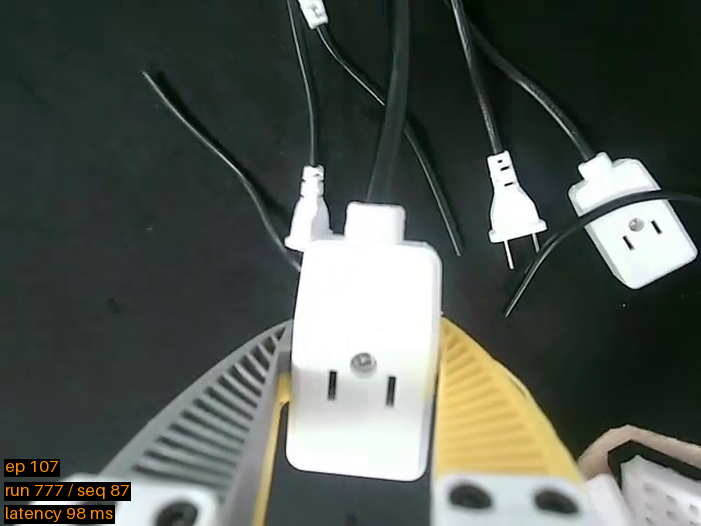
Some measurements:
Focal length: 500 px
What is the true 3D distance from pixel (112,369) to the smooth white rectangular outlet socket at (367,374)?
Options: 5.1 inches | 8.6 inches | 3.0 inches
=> 8.6 inches
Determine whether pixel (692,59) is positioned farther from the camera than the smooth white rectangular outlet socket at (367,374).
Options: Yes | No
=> Yes
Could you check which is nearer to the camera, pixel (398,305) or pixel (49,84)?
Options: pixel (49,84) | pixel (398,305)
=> pixel (398,305)
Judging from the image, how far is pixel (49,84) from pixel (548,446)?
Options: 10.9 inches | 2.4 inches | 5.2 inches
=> 10.9 inches
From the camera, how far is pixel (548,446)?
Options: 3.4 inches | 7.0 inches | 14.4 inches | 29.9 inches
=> 3.4 inches
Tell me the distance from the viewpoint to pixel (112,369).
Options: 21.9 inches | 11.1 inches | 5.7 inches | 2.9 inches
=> 11.1 inches
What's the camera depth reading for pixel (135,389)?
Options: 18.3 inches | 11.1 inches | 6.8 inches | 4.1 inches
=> 11.1 inches
